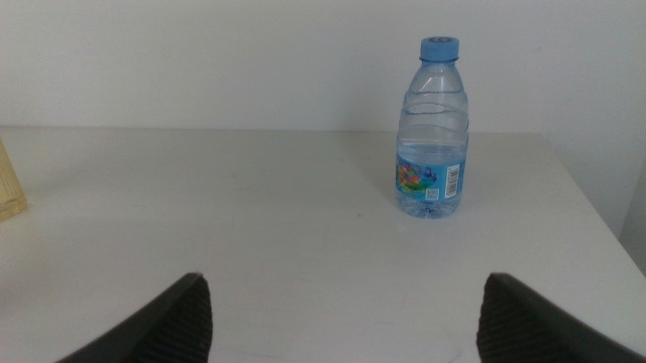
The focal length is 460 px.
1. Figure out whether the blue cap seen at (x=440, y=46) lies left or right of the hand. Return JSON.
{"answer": "right"}
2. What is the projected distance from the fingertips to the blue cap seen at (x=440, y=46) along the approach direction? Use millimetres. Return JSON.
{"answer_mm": 290}
